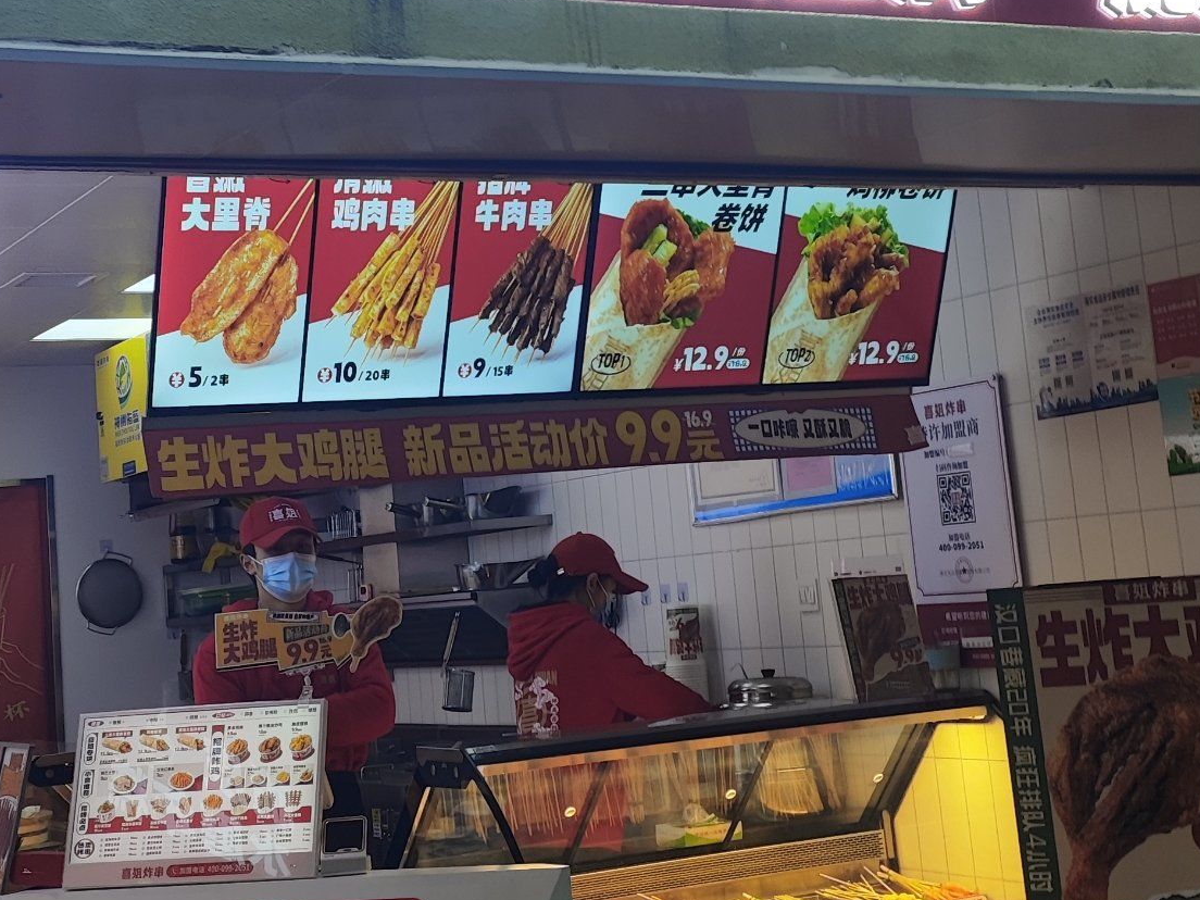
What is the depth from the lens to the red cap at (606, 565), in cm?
555.0
